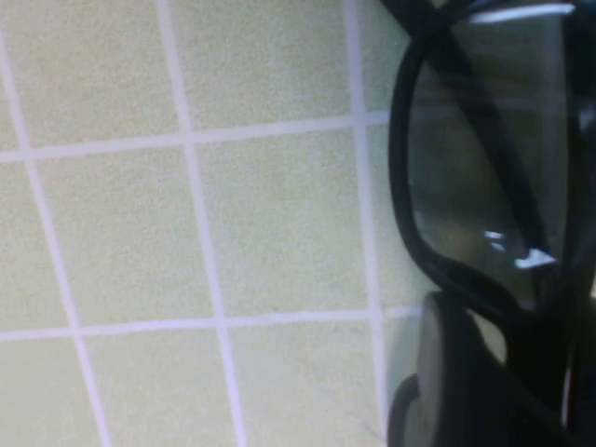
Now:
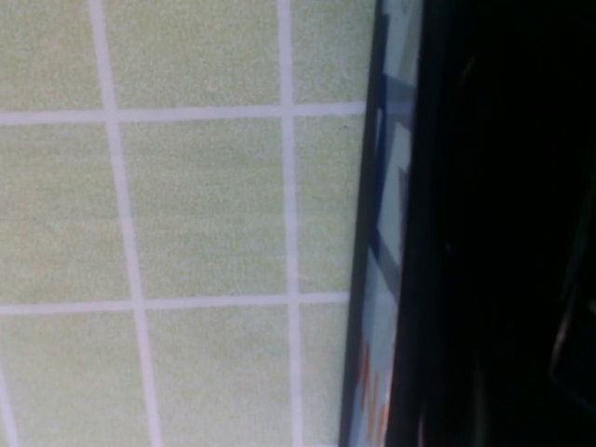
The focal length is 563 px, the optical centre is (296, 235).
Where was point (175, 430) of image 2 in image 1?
out of view
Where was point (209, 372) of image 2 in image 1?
out of view
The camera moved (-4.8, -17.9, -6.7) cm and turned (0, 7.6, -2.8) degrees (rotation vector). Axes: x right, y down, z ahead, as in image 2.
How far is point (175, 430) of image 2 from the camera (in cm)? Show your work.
Same point in image 1: out of view, so can't triangulate
Depth by eye ≈ 16.3 cm
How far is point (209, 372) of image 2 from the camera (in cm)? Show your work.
Same point in image 1: out of view, so can't triangulate
Depth by eye ≈ 15.7 cm
